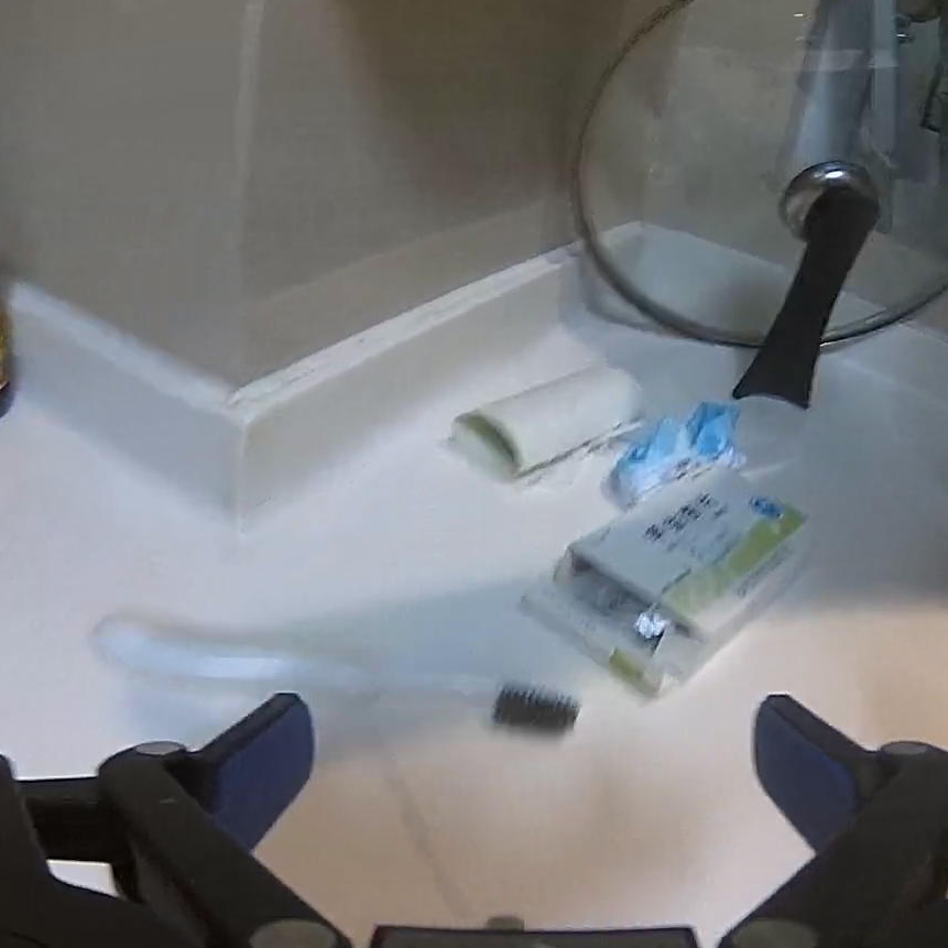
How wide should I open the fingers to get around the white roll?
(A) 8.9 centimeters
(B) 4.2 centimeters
B

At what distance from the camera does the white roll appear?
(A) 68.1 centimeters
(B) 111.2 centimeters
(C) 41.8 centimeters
C

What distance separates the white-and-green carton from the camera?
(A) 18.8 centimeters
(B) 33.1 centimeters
B

